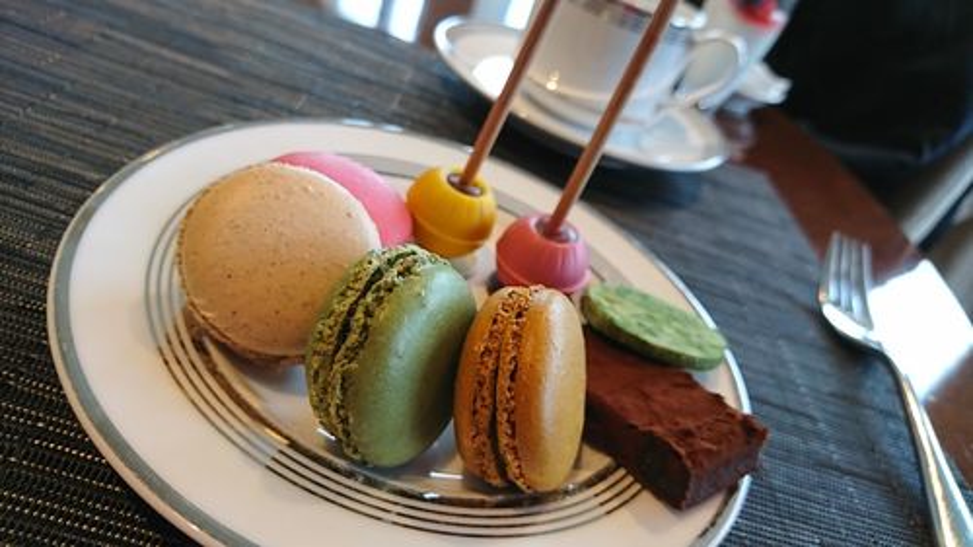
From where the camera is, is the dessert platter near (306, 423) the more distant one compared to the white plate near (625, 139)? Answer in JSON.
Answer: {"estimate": false}
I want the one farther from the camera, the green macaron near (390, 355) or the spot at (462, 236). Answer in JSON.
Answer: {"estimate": "spot at (462, 236)"}
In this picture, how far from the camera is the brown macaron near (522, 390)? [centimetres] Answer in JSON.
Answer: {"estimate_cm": 26.7}
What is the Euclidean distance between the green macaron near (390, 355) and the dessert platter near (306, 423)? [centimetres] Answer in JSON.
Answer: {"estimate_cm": 3.2}
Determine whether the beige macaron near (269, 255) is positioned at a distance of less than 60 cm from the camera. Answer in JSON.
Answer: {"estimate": true}
